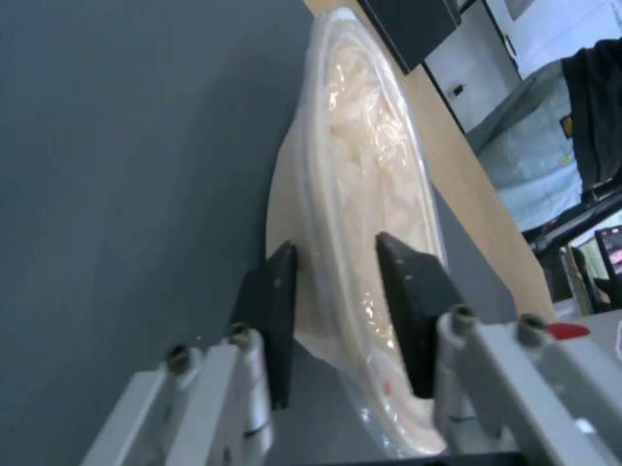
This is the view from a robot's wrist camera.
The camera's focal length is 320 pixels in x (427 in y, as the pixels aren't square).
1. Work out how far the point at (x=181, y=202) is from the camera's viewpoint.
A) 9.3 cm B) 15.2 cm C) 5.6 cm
B) 15.2 cm
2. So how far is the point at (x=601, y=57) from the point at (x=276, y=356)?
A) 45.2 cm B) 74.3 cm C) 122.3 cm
C) 122.3 cm
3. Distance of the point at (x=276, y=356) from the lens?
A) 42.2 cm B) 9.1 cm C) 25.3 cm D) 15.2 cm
B) 9.1 cm
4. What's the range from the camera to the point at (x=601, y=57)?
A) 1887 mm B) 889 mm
B) 889 mm
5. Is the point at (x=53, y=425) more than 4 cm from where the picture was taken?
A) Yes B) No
A) Yes
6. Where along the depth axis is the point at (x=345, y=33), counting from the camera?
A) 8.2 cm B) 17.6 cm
B) 17.6 cm
